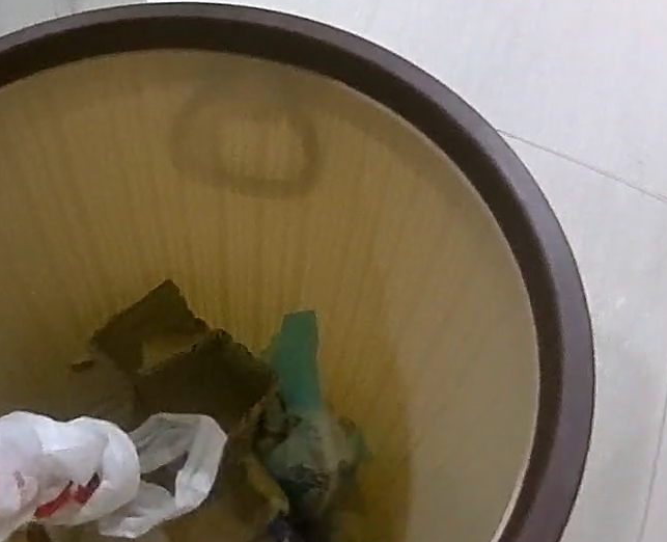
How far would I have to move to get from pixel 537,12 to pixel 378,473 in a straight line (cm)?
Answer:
89.7 cm
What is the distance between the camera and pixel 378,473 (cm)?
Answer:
36.3 cm
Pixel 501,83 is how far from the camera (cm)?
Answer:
97.7 cm
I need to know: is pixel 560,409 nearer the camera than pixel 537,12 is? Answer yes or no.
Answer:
yes
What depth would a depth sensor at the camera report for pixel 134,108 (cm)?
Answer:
28.1 cm
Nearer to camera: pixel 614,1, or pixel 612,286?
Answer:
pixel 612,286
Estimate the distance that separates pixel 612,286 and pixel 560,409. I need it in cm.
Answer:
69.3 cm
